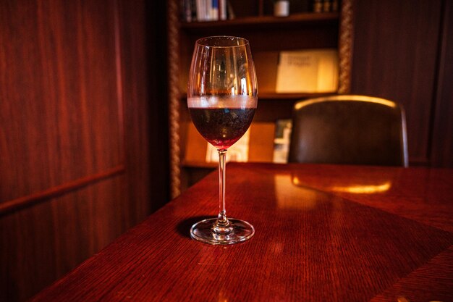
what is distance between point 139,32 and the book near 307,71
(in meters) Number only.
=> 0.74
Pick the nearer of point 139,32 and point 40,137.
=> point 40,137
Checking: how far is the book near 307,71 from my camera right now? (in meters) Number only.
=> 1.84
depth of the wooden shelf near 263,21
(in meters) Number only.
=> 1.71
